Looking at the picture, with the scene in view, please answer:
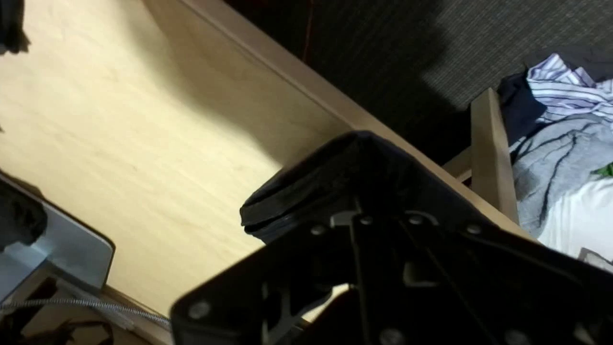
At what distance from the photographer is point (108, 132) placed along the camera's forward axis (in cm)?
31.7

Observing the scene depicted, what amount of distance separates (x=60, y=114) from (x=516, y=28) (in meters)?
0.915

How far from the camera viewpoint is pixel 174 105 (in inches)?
10.58

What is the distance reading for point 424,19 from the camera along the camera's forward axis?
874mm

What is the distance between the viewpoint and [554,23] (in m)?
0.789

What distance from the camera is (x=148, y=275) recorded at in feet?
1.610

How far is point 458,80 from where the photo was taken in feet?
3.080

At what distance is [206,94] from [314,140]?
0.085 metres

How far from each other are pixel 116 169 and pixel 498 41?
34.63 inches

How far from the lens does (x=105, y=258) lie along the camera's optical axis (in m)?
0.483

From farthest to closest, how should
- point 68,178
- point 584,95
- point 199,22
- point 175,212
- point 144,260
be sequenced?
1. point 584,95
2. point 144,260
3. point 68,178
4. point 175,212
5. point 199,22

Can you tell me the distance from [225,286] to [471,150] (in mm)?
824

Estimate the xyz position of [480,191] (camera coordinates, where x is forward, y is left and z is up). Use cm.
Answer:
(66.5, -32.5, -3.5)

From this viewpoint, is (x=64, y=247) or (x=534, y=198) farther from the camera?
(x=534, y=198)

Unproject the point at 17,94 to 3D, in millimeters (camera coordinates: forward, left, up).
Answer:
(327, 270, 73)

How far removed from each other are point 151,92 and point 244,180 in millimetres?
99

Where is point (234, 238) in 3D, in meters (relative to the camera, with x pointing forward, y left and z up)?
(0.357, 0.076, -0.066)

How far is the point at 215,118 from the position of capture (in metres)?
0.262

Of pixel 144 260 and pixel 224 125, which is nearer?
pixel 224 125

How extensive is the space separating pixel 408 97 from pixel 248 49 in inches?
34.36

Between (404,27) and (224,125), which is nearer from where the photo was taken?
(224,125)

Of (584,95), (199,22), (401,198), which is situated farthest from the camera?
(584,95)

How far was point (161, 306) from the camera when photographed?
1.801 feet
